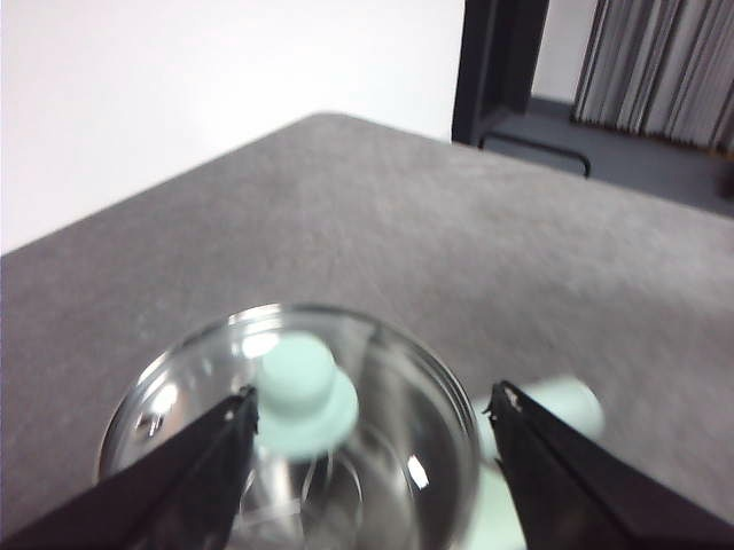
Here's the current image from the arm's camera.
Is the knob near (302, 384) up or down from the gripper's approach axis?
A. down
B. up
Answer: A. down
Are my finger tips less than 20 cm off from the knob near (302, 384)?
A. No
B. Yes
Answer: B. Yes
